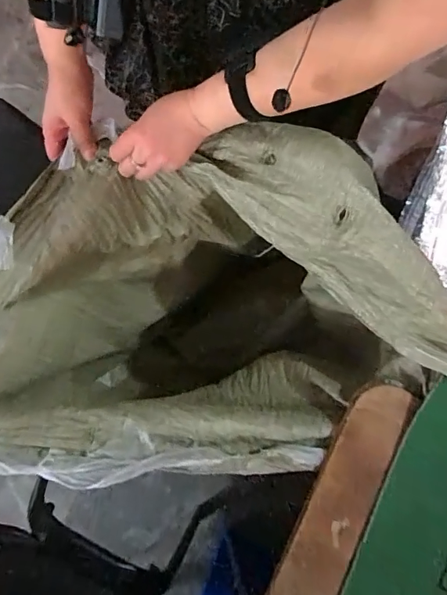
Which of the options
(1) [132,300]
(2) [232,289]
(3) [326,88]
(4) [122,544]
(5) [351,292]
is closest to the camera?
(3) [326,88]

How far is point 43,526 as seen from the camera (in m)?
0.782

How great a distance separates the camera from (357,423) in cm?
53.5

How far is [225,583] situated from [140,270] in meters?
0.814

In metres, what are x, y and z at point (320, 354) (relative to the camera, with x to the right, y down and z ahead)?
(0.153, 0.082, 0.761)

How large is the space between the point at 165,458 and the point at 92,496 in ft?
2.583

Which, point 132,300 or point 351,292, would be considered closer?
point 351,292

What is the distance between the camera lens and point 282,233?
1.630ft

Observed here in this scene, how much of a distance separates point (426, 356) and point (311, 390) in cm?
15.4

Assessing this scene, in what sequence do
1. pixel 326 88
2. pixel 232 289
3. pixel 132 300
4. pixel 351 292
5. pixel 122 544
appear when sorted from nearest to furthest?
pixel 326 88 < pixel 351 292 < pixel 132 300 < pixel 232 289 < pixel 122 544

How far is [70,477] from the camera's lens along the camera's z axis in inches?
19.49

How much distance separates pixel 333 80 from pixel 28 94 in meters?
1.377

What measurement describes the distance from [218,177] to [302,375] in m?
0.284

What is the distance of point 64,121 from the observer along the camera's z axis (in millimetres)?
469

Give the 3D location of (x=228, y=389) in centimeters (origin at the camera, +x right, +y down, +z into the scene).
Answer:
(0.3, 11.5, 62.6)

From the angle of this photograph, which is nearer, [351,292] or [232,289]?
[351,292]

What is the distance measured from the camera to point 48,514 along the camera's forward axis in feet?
2.625

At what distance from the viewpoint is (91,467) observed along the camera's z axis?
1.648 ft

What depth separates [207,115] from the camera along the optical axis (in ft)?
1.430

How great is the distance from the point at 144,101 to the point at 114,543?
1036 mm

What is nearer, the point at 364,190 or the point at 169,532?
the point at 364,190

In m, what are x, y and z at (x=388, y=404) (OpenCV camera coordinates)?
(0.178, 0.109, 0.539)

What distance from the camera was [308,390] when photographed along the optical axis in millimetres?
602
